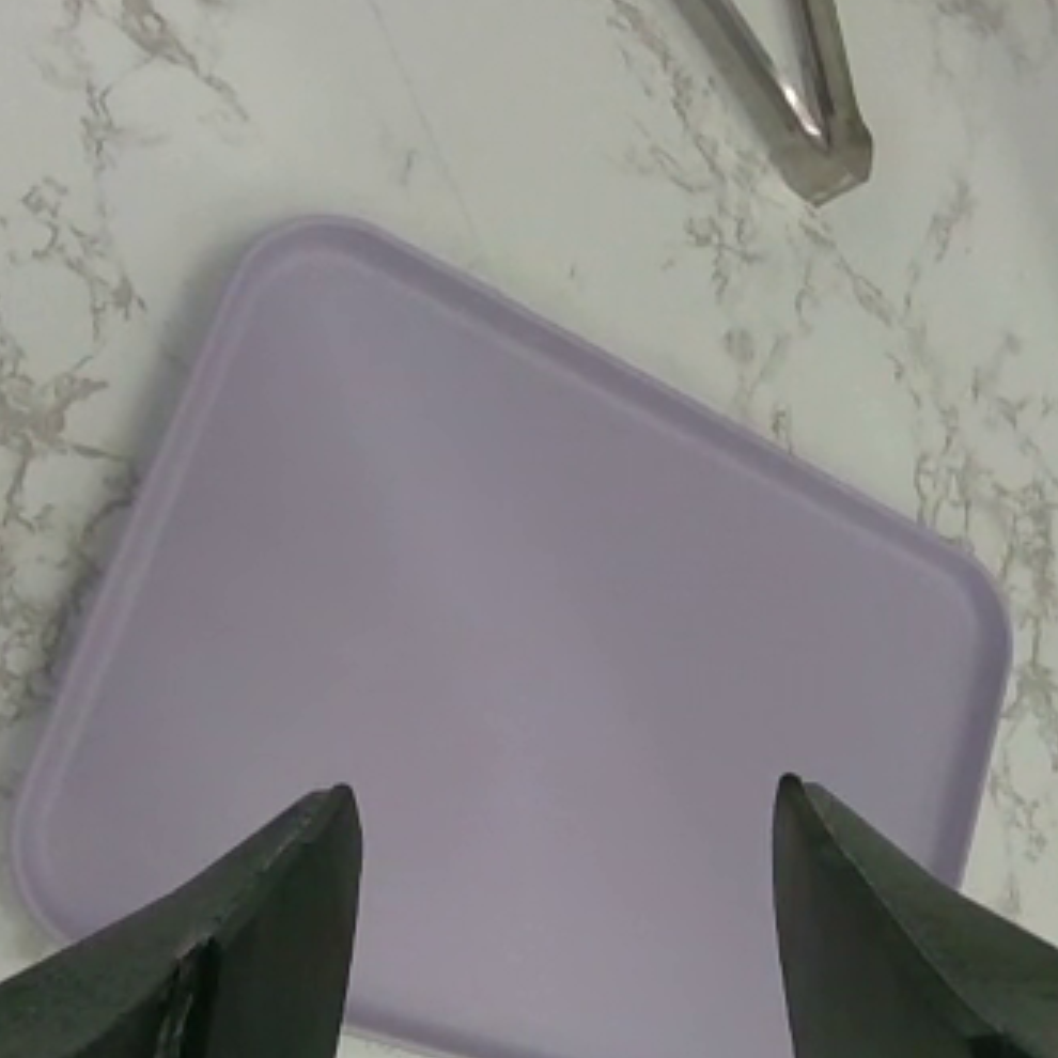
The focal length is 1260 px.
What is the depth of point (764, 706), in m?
0.43
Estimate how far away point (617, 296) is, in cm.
42.2
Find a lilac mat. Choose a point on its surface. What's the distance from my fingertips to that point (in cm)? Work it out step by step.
Where the fingertips would meet: at (559, 815), depth ≈ 14.9 cm
Lilac mat: at (524, 755), depth ≈ 38.9 cm
Forward = object depth - fingertip depth = 38.9 - 14.9 = 24.0 cm
Right of the fingertips ≈ -1.3 cm
Down from the fingertips ≈ 1.1 cm
Straight-line distance = √(forward² + right² + down²) = √(24.0² + (-1.3)² + 1.1²) = 24.1 cm
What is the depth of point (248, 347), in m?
0.36
